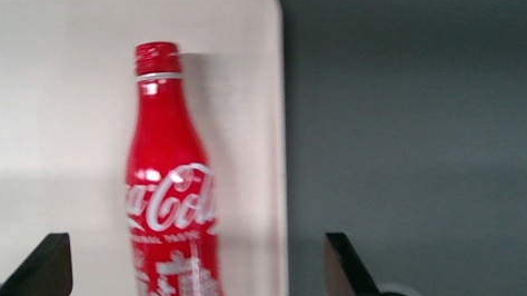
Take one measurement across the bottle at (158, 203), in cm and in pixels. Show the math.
Actual size: about 4.9 cm
Edges: (127, 207), (214, 198)
Size in the image = sqrt((214 - 127)^2 + (207 - 198)^2) = 87 px
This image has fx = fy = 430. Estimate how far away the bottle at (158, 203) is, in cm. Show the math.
Distance from the camera = focal length * actual size / size in the image = 430 * 4.9 / 87 = 24.2 cm
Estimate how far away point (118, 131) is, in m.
0.293
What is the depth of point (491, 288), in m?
0.269
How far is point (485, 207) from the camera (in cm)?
27.2
